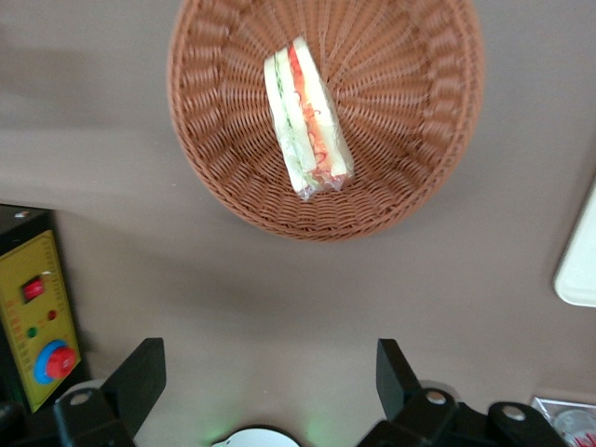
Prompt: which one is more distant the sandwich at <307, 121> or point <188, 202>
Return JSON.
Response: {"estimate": "point <188, 202>"}

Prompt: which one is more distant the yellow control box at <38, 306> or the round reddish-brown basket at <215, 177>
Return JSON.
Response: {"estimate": "yellow control box"}

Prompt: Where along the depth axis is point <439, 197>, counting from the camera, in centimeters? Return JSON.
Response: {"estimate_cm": 42.1}

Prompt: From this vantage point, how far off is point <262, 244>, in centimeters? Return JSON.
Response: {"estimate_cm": 46.9}

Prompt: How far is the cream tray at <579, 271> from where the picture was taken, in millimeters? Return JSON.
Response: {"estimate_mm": 440}

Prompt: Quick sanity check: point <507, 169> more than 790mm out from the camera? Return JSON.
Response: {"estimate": false}

